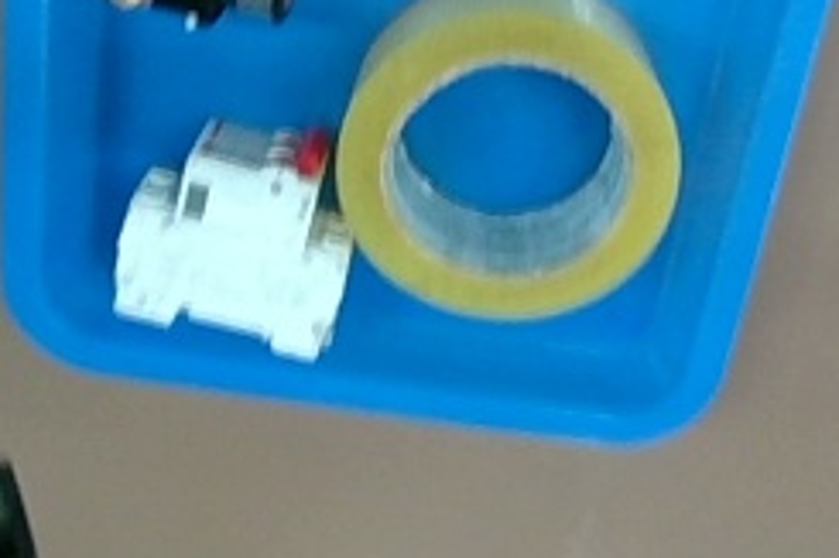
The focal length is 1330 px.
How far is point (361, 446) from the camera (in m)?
0.546
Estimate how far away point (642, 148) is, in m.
0.434
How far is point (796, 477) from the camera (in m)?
0.555
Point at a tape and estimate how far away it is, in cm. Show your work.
Location: (546, 261)
Edge pixels: (351, 222), (655, 81)
Size in the image = √((655 − 351)² + (222 − 81)²) = 335 px
True size ≈ 11.0 cm
Distance = focal length × true size / size in the image = 1330 × 11.0 / 335 = 43.7 cm
